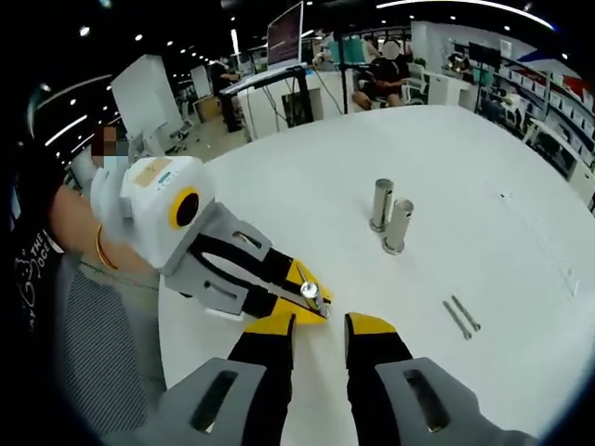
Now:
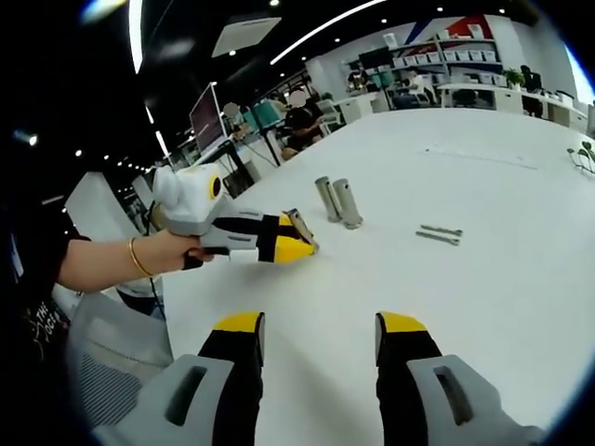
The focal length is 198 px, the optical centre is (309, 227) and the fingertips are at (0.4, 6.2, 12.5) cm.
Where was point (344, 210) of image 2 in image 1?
[392, 226]
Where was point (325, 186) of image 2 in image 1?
[385, 193]
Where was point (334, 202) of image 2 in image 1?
[385, 211]
